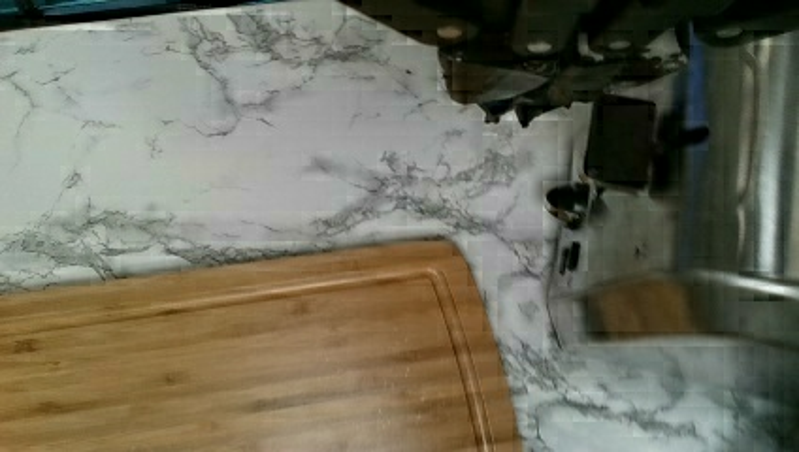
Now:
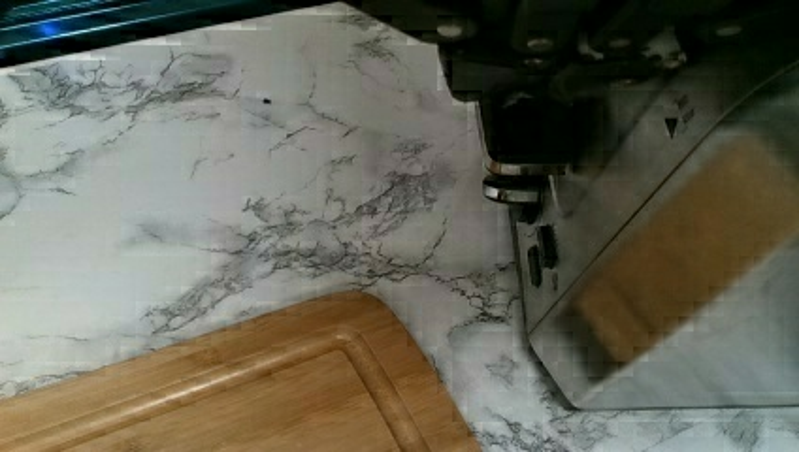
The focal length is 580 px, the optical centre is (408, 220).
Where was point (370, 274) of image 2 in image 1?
[456, 225]
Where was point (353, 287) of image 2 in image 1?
[443, 232]
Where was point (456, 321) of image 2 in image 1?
[507, 271]
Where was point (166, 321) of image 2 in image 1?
[325, 229]
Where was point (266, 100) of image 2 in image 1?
[408, 71]
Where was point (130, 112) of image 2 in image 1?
[312, 64]
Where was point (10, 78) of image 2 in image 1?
[228, 18]
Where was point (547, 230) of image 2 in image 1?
[576, 246]
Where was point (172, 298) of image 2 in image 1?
[330, 214]
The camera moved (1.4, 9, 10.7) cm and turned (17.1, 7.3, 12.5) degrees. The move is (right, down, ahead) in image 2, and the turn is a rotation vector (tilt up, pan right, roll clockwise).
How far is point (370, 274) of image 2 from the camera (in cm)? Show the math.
In image 1: (456, 225)
Lens distortion: small
Corrected for the turn = (456, 225) rotated by (-17.1, -7.3, -12.5) degrees = (402, 399)
Shift in y = 399 − 274 = 125 px
Pixels from centre = 399 − 220 = 179 px
Depth = (focal length × move down − pixels from centre × move ahead) / shift = (580 × 9 − 179 × 10.7) / 125 = (5220 − 1915.3) / 125 = 3304.7 / 125 = 26.4 cm
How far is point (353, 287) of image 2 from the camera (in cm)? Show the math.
In image 1: (443, 232)
Lens distortion: small
Corrected for the turn = (443, 232) rotated by (-17.1, -7.3, -12.5) degrees = (390, 410)
Shift in y = 410 − 287 = 123 px
Pixels from centre = 410 − 220 = 190 px
Depth = (focal length × move down − pixels from centre × move ahead) / shift = (580 × 9 − 190 × 10.7) / 123 = (5220 − 2033) / 123 = 3187 / 123 = 25.9 cm
